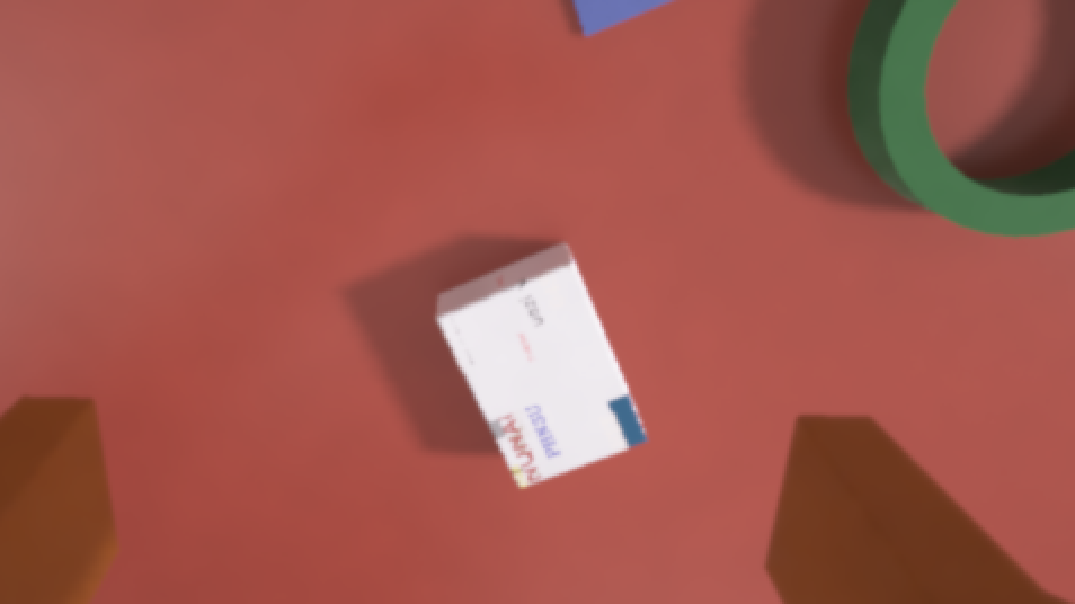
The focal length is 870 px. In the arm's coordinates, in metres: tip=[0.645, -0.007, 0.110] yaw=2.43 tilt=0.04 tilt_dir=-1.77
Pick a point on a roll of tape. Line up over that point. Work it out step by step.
Roll of tape: at (900, 89)
Spot straight below the gripper: (459, 169)
Error right in the image ≈ 0.129 m
Error up in the image ≈ 0.032 m
Image right, in the arm's axes = (cos(yaw), sin(yaw)) = (cos(2.43), sin(2.43)) = (-0.757, 0.653)
Image up, in the arm's axes = (-sin(yaw), cos(yaw)) = (-0.653, -0.757)
Move = error right × image right + error up × image up = 0.129 × (-0.757, 0.653) + 0.032 × (-0.653, -0.757) = (-0.119, 0.060) m
Target = tip + move = (0.645, -0.007) + (-0.119, 0.060) = (0.526, 0.053) m
Length of the move = √((-0.119)² + 0.060²) = 0.133 m
Lined up already (within 0.02 m)? 0.133 ≥ 0.02, so no
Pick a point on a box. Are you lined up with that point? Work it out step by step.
Box: at (539, 366)
Spot straight below the gripper: (459, 169)
Error right in the image ≈ 0.029 m
Error up in the image ≈ -0.061 m
Image right, in the arm's axes = (cos(yaw), sin(yaw)) = (cos(2.43), sin(2.43)) = (-0.757, 0.653)
Image up, in the arm's axes = (-sin(yaw), cos(yaw)) = (-0.653, -0.757)
Move = error right × image right + error up × image up = 0.029 × (-0.757, 0.653) + (-0.061) × (-0.653, -0.757) = (0.018, 0.065) m
Target = tip + move = (0.645, -0.007) + (0.018, 0.065) = (0.663, 0.058) m
Length of the move = √(0.018² + 0.065²) = 0.067 m
Lined up (within 0.02 m)? 0.067 ≥ 0.02, so no
